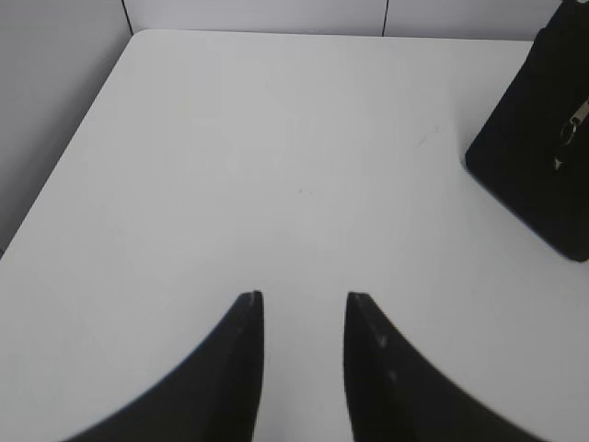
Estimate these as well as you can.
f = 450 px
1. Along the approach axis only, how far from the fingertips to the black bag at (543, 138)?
The black bag at (543, 138): 29.8 cm.
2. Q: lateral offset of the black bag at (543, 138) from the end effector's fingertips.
Should be 21.5 cm right.
